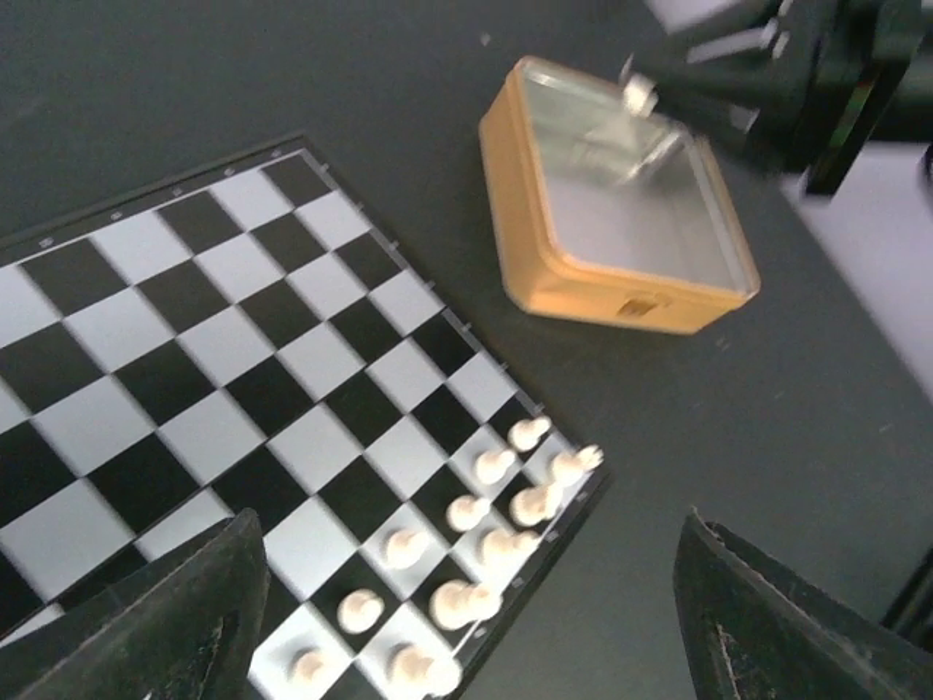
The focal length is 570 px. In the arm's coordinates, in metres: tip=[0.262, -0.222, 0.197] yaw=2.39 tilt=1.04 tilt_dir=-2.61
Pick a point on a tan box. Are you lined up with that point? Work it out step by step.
Tan box: at (620, 232)
Going straight down, the gripper lands at: (285, 624)
Offset right in the image: about 0.217 m
Offset up in the image: about 0.300 m
Image right, in the arm's axes = (cos(yaw), sin(yaw)) = (cos(2.39), sin(2.39)) = (-0.731, 0.683)
Image up, in the arm's axes = (-sin(yaw), cos(yaw)) = (-0.683, -0.731)
Move = offset right * image right + offset up * image up = 0.217 * (-0.731, 0.683) + 0.300 * (-0.683, -0.731) = (-0.364, -0.071) m
New position = tip + move = (0.262, -0.222) + (-0.364, -0.071) = (-0.102, -0.293) m
Length of the move = sqrt((-0.364)^2 + (-0.071)^2) = 0.371 m
Lined up (within 0.02 m)? 0.371 >= 0.02, so no
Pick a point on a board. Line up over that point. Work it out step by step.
Board: at (225, 343)
Going straight down, the gripper lands at: (285, 624)
Offset right in the image: about -0.049 m
Offset up in the image: about 0.117 m
Image right, in the arm's axes = (cos(yaw), sin(yaw)) = (cos(2.39), sin(2.39)) = (-0.731, 0.683)
Image up, in the arm's axes = (-sin(yaw), cos(yaw)) = (-0.683, -0.731)
Move = offset right * image right + offset up * image up = -0.049 * (-0.731, 0.683) + 0.117 * (-0.683, -0.731) = (-0.044, -0.119) m
New position = tip + move = (0.262, -0.222) + (-0.044, -0.119) = (0.218, -0.341) m
Length of the move = sqrt((-0.044)^2 + (-0.119)^2) = 0.127 m
Lined up before the move (within 0.02 m)? 0.127 >= 0.02, so no
